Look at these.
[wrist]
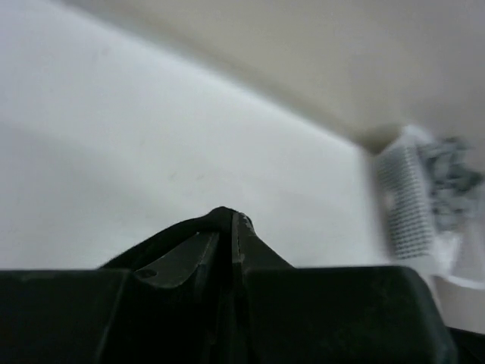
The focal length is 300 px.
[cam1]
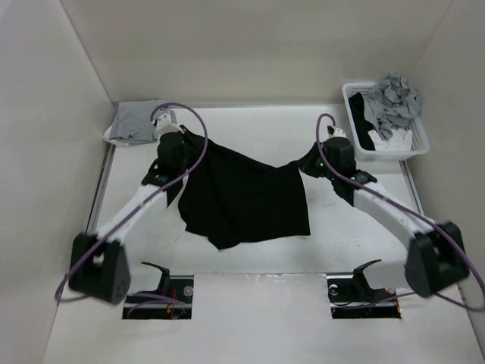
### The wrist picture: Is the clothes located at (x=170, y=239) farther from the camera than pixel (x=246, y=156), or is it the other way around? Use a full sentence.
Of the clothes located at (x=170, y=239) and pixel (x=246, y=156), the one sitting further away is pixel (x=246, y=156).

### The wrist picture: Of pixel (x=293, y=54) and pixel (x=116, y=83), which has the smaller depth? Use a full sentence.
Of pixel (x=116, y=83) and pixel (x=293, y=54), the one nearer the lens is pixel (x=116, y=83).

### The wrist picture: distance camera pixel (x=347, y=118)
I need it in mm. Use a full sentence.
Pixel (x=347, y=118) appears at a camera distance of 672 mm.

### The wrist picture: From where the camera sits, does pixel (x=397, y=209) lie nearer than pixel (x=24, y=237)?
Nope.

